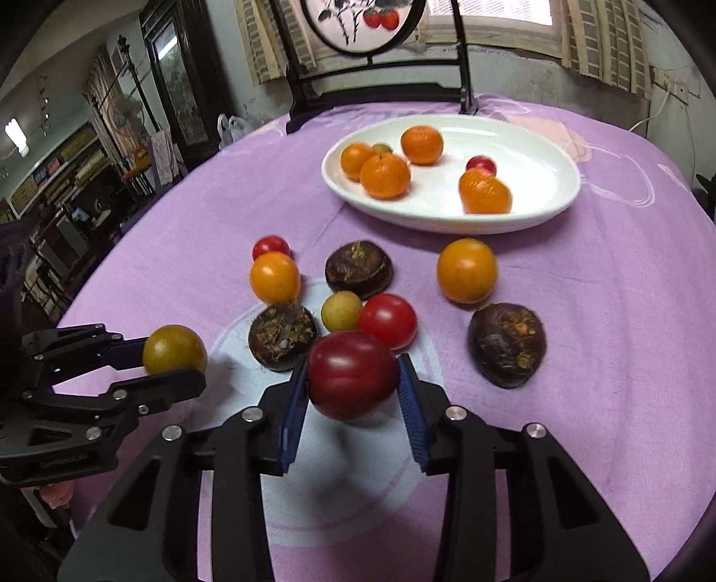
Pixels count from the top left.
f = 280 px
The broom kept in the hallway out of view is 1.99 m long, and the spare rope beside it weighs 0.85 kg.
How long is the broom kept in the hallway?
The broom in the hallway is 1.99 m long.
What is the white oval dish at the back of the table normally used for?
Serving or holding food
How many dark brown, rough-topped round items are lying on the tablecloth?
Three
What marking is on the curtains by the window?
The curtains have a pattern of small dark rectangular blocks on a pale background.
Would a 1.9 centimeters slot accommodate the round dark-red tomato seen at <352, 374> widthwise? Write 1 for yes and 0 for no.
0
